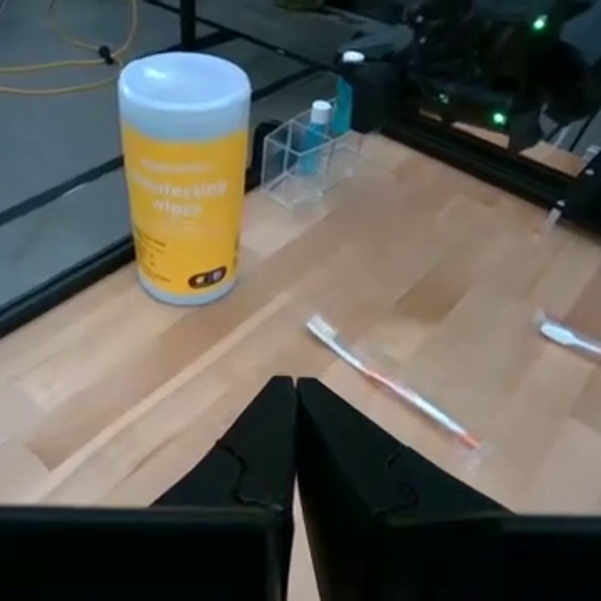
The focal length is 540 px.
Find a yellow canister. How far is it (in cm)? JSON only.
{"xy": [182, 174], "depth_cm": 44.0}
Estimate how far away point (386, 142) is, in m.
0.813
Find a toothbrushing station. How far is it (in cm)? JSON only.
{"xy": [301, 154], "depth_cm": 68.8}
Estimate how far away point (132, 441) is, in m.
0.444
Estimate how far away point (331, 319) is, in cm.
55.1
